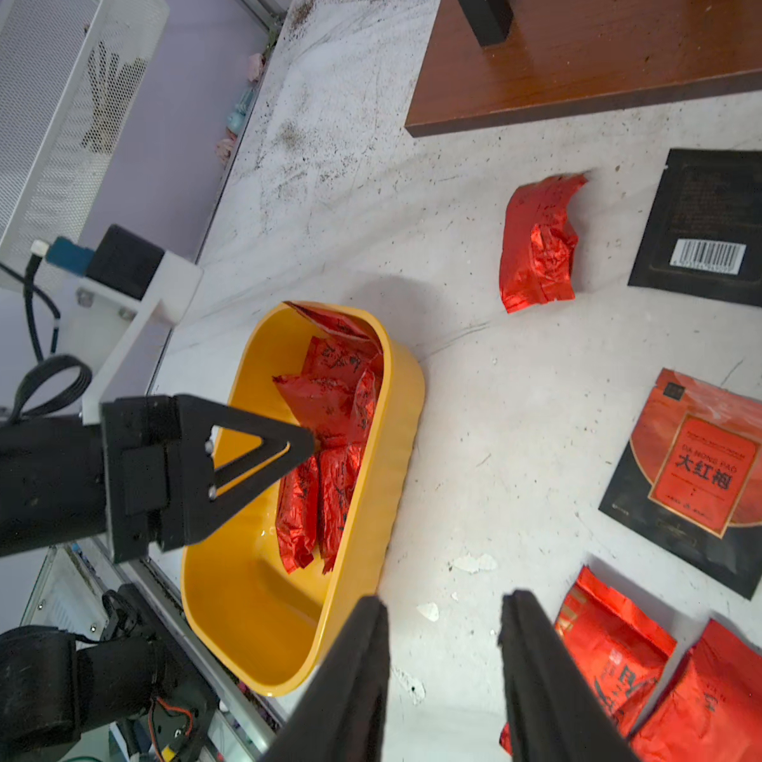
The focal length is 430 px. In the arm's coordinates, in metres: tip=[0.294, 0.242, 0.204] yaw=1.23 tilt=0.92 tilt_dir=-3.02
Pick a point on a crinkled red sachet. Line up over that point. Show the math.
Crinkled red sachet: pixel (539, 233)
Going straight down, the gripper lands at: (608, 564)
Gap right in the image ~ -0.013 m
Gap up in the image ~ 0.187 m
Image right, in the arm's axes = (cos(yaw), sin(yaw)) = (cos(1.23), sin(1.23)) = (0.334, 0.942)
Image up, in the arm's axes = (-sin(yaw), cos(yaw)) = (-0.942, 0.334)
Move = gap right * image right + gap up * image up = -0.013 * (0.334, 0.942) + 0.187 * (-0.942, 0.334) = (-0.180, 0.050) m
Goal = tip + move = (0.294, 0.242) + (-0.180, 0.050) = (0.114, 0.292) m
Distance to move = sqrt((-0.180)**2 + 0.050**2) = 0.187 m
Lined up to begin with (within 0.02 m)? 0.187 >= 0.02, so no
